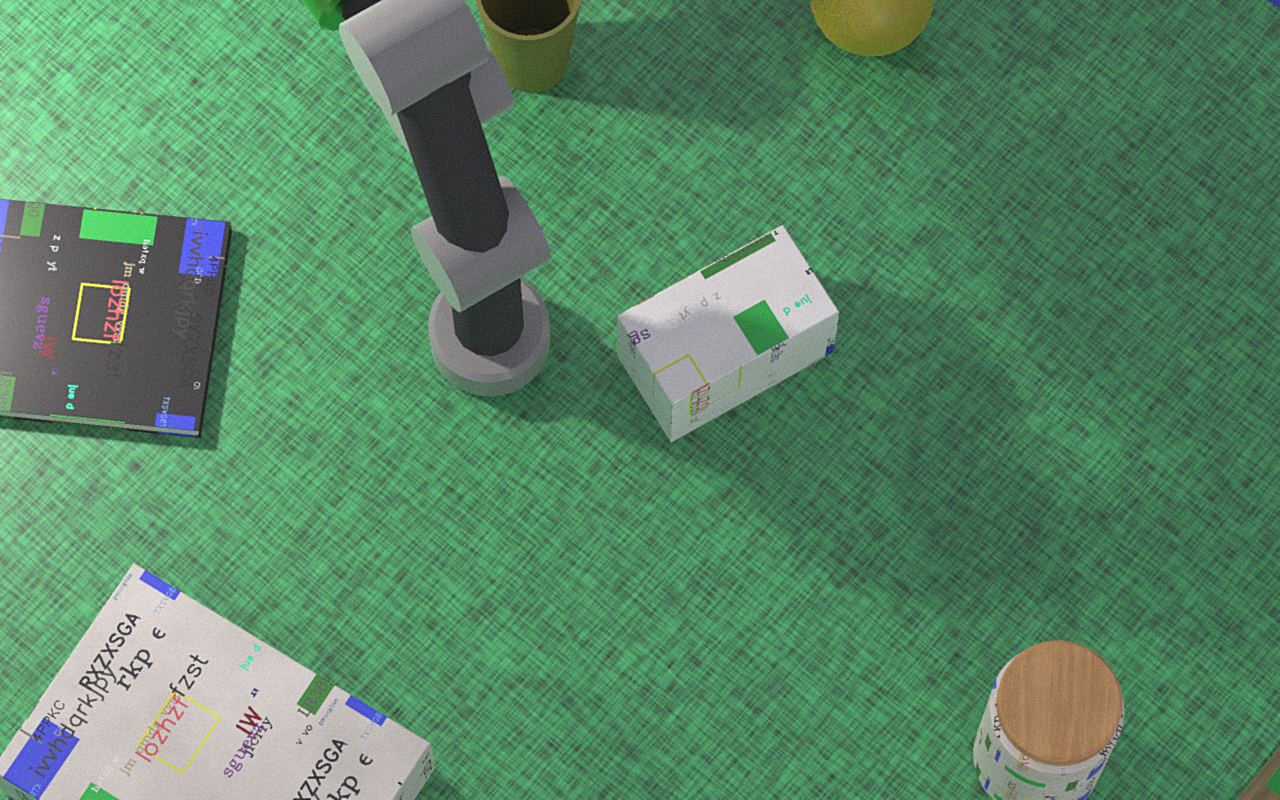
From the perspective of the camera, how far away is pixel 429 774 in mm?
2392

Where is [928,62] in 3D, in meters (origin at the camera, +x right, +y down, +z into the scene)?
(0.190, -0.222, 2.555)

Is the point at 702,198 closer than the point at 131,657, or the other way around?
the point at 131,657

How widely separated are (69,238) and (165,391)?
0.404 ft

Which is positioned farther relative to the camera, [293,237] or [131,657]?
[293,237]

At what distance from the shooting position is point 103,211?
8.208 ft

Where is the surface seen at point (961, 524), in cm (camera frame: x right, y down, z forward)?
(20.3, 7.9, 245.0)

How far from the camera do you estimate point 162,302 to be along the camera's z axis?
248.1 cm

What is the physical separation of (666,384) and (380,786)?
30.5cm

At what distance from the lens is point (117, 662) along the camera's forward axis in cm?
235.5

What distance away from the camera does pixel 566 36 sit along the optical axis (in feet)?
8.106

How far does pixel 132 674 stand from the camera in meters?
2.352

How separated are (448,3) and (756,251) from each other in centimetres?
35.2

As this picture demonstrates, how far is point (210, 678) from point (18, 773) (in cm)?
12.8

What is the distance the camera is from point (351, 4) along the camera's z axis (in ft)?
7.357

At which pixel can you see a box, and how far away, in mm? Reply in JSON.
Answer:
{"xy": [727, 333], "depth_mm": 2412}

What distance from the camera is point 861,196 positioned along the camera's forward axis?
2523 millimetres
